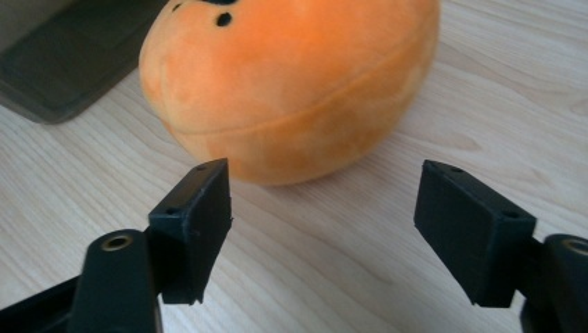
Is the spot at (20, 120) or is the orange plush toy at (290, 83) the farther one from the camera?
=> The spot at (20, 120)
